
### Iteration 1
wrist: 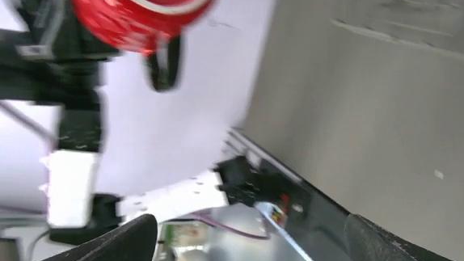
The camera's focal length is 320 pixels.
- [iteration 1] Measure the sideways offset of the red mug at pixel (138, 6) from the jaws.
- left by 6.3 centimetres

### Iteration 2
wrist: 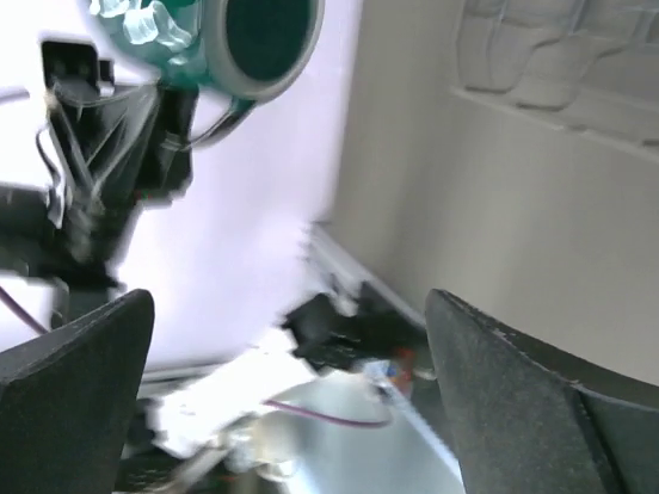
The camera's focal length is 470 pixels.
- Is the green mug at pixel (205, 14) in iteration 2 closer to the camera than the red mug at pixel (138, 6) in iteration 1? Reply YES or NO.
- NO
